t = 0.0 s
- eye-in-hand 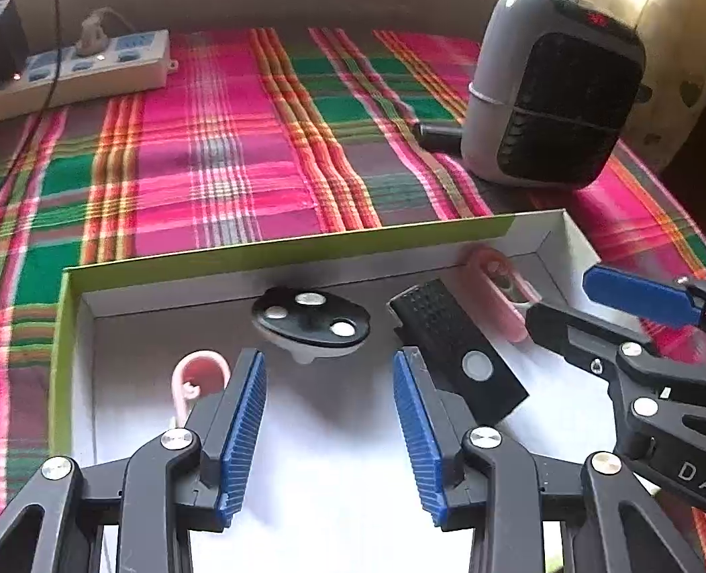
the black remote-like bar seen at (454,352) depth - 15.6 cm
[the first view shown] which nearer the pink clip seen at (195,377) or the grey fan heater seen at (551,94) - the pink clip
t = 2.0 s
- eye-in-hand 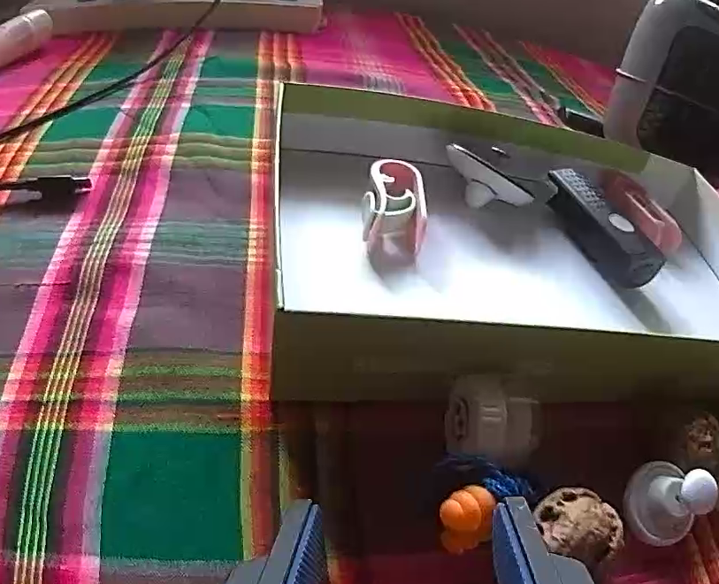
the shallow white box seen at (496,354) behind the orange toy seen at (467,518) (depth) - 3.0 cm
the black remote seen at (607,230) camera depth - 22.0 cm
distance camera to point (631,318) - 21.1 cm
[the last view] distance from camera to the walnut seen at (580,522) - 11.2 cm
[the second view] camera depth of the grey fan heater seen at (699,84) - 28.9 cm
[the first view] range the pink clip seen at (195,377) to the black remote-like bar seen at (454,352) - 9.7 cm
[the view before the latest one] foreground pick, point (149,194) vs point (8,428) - point (8,428)
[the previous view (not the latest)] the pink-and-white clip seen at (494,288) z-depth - 18.4 cm
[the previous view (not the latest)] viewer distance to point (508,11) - 17.6 cm
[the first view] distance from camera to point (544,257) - 22.2 cm
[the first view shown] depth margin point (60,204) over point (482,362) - 3.7 cm
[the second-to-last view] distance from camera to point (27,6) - 26.3 cm
